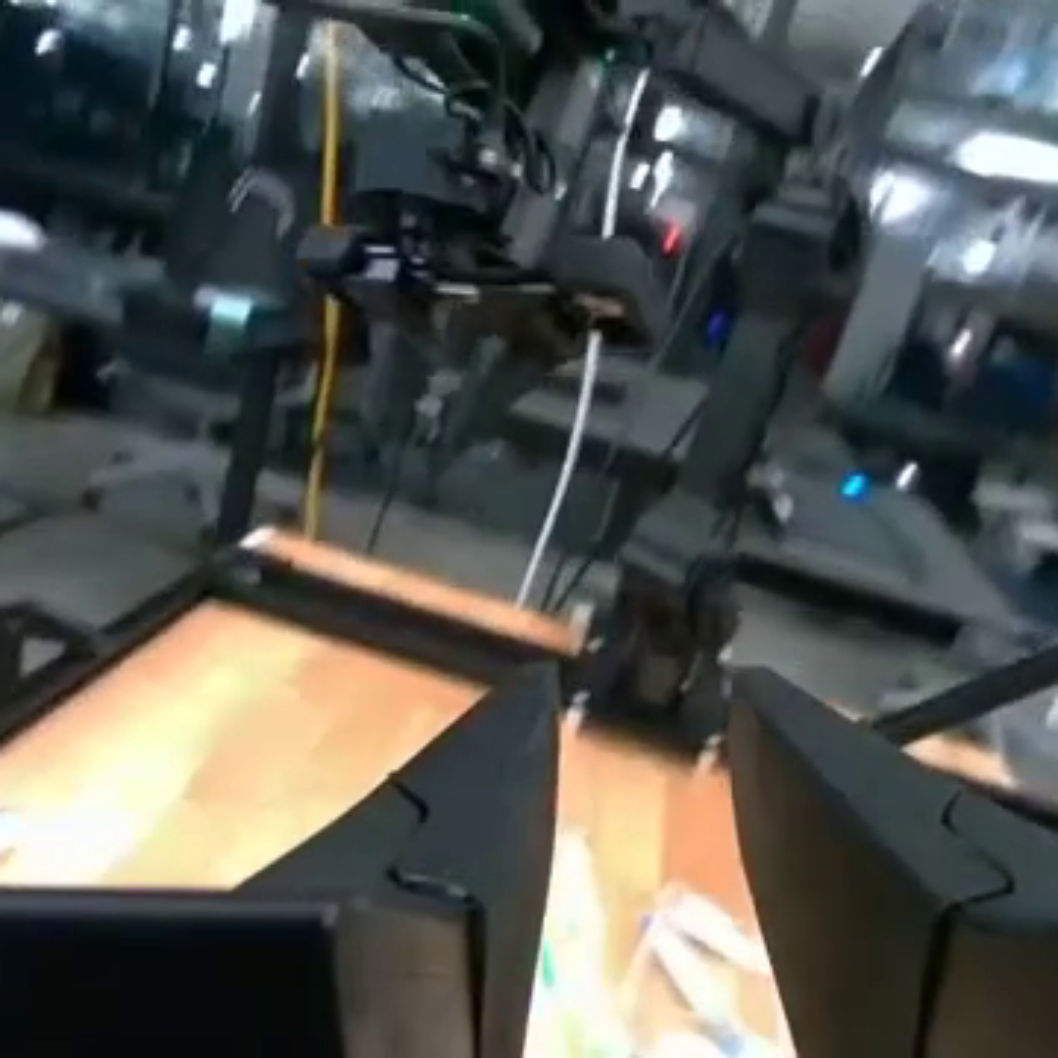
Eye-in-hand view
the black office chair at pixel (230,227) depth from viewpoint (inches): 119.8
